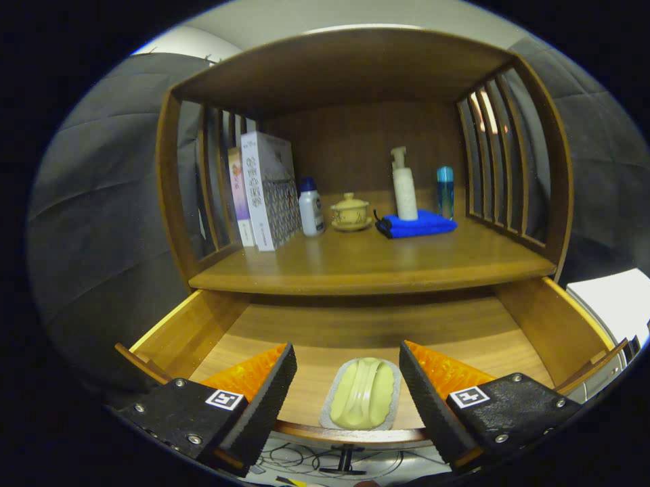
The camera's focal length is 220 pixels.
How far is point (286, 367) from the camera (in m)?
0.11
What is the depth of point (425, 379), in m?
0.09
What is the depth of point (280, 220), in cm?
42.0
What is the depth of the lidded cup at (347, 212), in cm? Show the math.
Actual size ≈ 7.7 cm
Edges: (330, 213), (368, 211)
Size in pixels = √((368 - 330)² + (213 - 211)²) = 38 px
Depth = focal length × actual size / size in pixels = 220 × 7.7 / 38 = 44.6 cm
